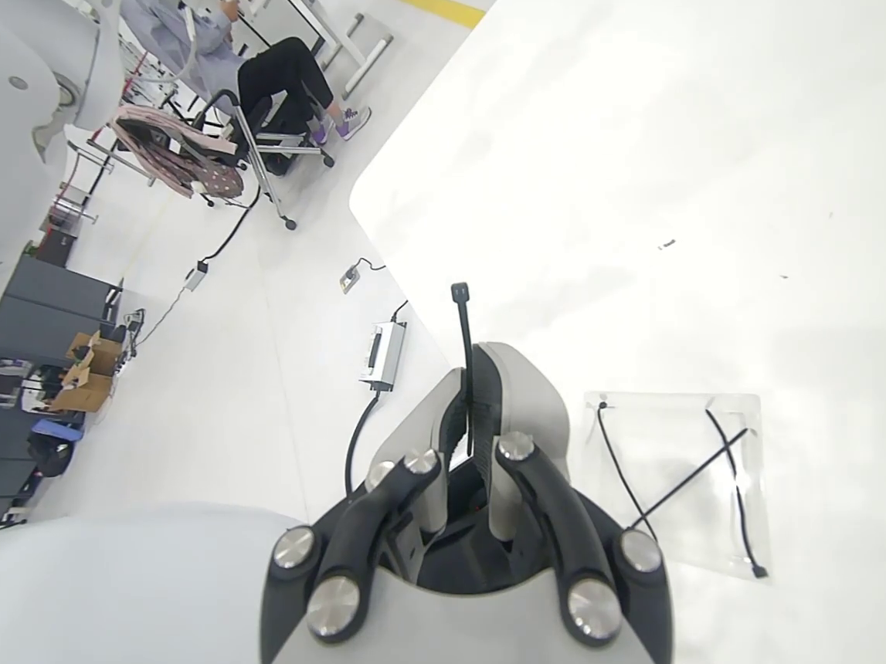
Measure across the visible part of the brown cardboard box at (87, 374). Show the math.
Real size ≈ 70.0 cm
Endpoints: (76, 410), (100, 337)
Size in the image = sqrt((100 - 76)^2 + (410 - 337)^2) = 77 px
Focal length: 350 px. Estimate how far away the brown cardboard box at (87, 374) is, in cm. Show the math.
Depth = focal length * real size / size in the image = 350 * 70.0 / 77 = 318.2 cm
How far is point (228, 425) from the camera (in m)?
2.034
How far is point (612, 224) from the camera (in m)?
0.303
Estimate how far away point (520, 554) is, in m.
0.084
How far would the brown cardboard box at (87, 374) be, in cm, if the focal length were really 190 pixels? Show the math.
Depth = focal length * real size / size in the image = 190 * 70.0 / 77 = 172.7 cm
